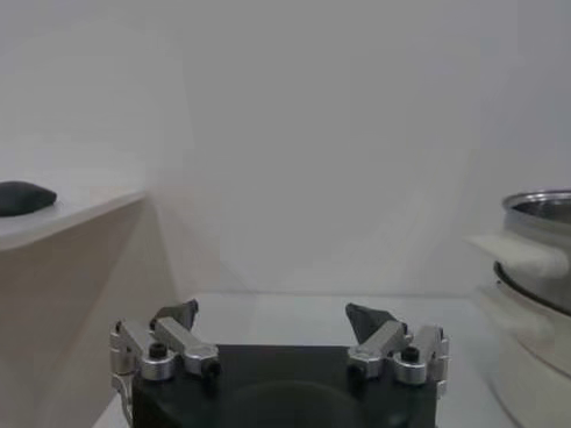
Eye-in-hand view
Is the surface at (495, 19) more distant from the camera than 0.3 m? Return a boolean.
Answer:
true
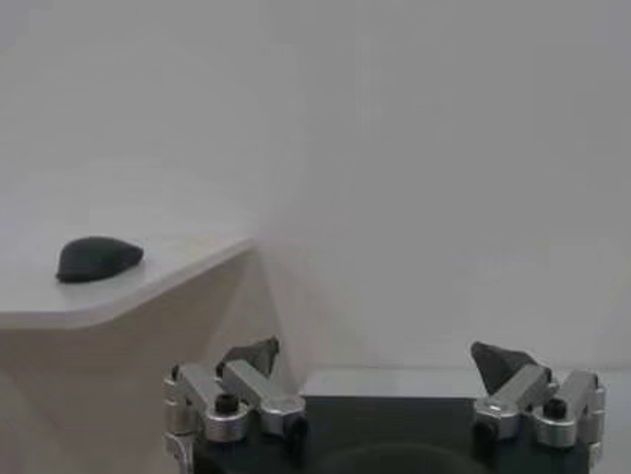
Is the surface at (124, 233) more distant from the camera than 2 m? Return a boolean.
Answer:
false
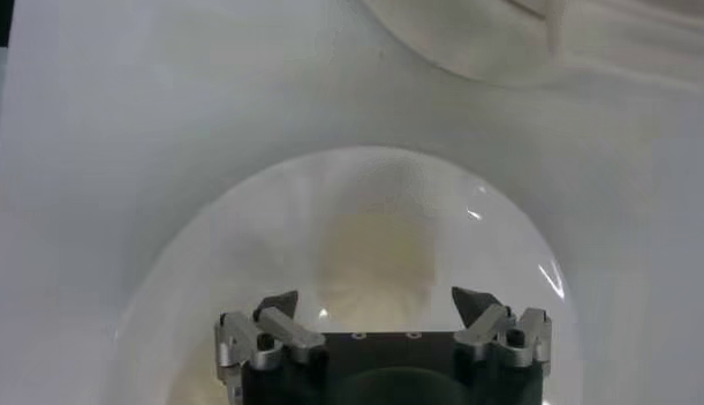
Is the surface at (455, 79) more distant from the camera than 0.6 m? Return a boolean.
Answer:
false
